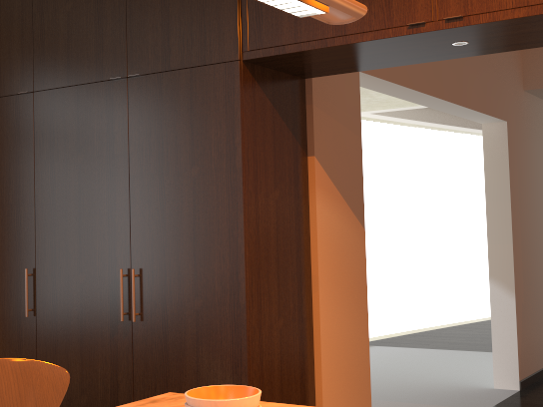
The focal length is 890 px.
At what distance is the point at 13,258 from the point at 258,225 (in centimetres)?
146

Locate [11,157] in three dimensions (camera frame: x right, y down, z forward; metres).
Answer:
(-1.41, -0.25, 4.69)

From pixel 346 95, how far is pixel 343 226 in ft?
2.38

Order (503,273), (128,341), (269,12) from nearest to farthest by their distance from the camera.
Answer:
1. (269,12)
2. (128,341)
3. (503,273)

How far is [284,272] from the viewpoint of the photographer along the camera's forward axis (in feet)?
14.0

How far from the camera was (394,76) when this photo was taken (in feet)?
18.1

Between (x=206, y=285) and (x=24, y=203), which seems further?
(x=24, y=203)

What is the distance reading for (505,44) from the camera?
12.7 feet

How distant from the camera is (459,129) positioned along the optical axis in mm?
13002

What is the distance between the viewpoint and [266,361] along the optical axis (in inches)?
161

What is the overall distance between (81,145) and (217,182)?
33.5 inches

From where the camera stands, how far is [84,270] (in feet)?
14.5

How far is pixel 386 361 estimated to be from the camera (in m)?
9.37

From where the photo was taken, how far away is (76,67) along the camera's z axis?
176 inches

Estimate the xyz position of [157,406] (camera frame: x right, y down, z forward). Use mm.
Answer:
(-291, 517, 2251)

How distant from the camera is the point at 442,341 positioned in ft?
36.1

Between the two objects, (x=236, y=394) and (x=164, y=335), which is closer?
(x=236, y=394)

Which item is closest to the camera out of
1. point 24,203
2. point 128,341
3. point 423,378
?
point 128,341

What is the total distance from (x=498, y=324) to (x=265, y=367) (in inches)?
163

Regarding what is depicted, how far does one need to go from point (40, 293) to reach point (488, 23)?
8.50 ft

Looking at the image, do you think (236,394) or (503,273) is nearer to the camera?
(236,394)

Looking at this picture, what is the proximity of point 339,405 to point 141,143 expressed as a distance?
5.57 ft

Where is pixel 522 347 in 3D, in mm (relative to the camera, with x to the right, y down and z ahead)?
(2111, 1217, 7768)
